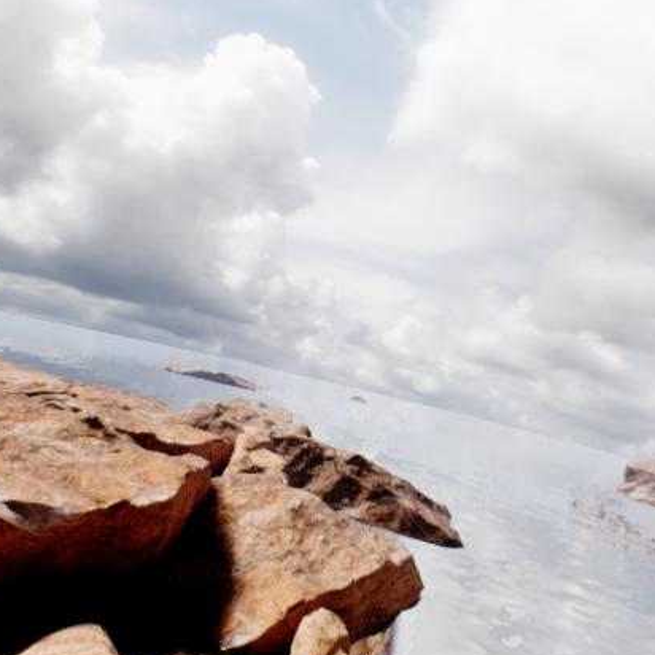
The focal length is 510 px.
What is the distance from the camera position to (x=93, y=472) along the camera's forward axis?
4520 cm

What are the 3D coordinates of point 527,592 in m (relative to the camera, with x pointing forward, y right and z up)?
(74.24, 27.45, -36.75)

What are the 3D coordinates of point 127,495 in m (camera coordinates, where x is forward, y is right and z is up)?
(41.86, -16.42, -13.74)

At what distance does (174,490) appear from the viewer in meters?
45.1

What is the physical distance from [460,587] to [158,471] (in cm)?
4476

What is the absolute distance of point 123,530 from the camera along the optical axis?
41.1 metres

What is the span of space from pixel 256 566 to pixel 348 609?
9.41 meters

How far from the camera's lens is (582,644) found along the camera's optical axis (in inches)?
2452

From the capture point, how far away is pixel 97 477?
4461 cm

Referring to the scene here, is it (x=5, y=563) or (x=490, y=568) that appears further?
(x=490, y=568)

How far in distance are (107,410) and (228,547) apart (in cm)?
3545

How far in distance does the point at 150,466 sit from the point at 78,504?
11.1 metres

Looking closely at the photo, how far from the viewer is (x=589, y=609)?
242ft

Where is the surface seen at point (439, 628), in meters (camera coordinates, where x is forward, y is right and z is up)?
(57.11, 11.80, -32.26)

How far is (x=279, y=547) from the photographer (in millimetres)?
54343

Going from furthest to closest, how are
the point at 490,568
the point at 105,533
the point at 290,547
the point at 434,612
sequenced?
the point at 490,568 > the point at 434,612 > the point at 290,547 > the point at 105,533

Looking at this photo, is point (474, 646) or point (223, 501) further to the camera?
point (223, 501)

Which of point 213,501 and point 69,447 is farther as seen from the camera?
point 213,501

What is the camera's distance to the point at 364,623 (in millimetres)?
50667

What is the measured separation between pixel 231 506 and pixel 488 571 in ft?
135

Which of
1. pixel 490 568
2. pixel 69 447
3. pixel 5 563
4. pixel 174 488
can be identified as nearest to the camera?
pixel 5 563

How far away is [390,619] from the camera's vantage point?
5370 cm

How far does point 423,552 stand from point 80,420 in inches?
2091
